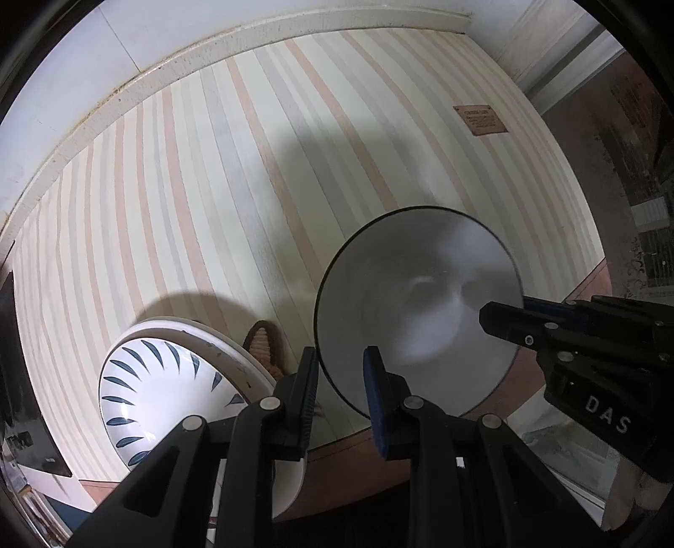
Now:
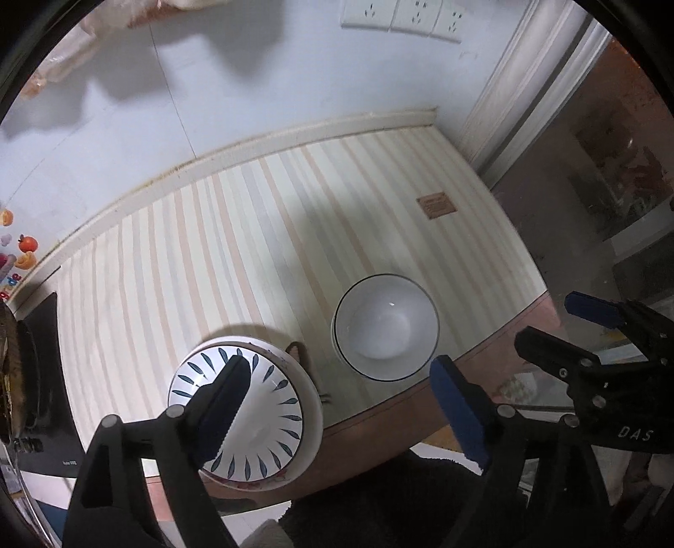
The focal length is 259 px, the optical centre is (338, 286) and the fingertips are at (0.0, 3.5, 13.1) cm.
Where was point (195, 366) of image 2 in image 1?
[122, 364]
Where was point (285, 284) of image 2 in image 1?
[249, 233]
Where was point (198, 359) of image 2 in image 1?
[122, 354]
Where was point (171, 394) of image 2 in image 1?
[102, 401]
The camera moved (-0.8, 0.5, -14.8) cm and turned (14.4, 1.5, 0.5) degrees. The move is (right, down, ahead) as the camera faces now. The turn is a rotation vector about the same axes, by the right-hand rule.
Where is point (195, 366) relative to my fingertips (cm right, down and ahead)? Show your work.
In image 1: (122, 364)
Lens distortion: too large to triangulate
Depth by eye ≈ 27.8 cm
Right of the camera ≈ -18.1 cm
Down from the camera ≈ 10.1 cm
From the fingertips = (right, down, depth) − fingertips = (-18.1, 10.1, 27.8) − (0.0, 3.5, 13.1) = (-18.1, 6.6, 14.7) cm
Between the fingers? no
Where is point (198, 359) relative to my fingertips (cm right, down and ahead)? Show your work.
In image 1: (122, 354)
Lens distortion: too large to triangulate
Depth by eye ≈ 27.8 cm
Right of the camera ≈ -17.4 cm
Down from the camera ≈ 9.0 cm
From the fingertips = (right, down, depth) − fingertips = (-17.4, 9.0, 27.8) − (0.0, 3.5, 13.1) = (-17.4, 5.5, 14.7) cm
Between the fingers? no
